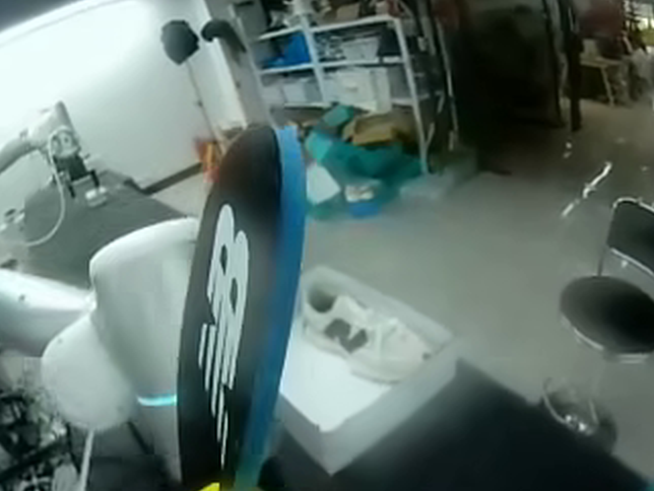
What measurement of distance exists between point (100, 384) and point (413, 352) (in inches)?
21.50

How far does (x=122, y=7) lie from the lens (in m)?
3.892

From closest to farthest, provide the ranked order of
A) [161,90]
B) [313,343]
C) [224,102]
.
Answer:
1. [313,343]
2. [161,90]
3. [224,102]

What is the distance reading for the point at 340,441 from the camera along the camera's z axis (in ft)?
1.843

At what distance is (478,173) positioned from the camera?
364.7cm

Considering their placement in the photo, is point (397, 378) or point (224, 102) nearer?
point (397, 378)

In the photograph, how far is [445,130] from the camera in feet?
11.563

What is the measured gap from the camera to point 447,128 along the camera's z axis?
3517mm

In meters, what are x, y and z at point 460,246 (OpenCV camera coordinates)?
(0.846, -0.019, 2.644)

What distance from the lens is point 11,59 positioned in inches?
127.81

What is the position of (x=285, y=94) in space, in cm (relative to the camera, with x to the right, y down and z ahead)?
(-41.2, -176.4, 476.2)

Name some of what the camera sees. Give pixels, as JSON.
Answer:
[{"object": "black insole", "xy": [236, 305]}]

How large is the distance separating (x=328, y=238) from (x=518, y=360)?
5.460ft

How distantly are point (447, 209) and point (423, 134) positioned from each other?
720mm

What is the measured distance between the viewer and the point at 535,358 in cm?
172.4

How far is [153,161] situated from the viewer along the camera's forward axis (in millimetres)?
4600

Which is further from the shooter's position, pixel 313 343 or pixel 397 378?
pixel 313 343

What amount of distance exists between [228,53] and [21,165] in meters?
2.592
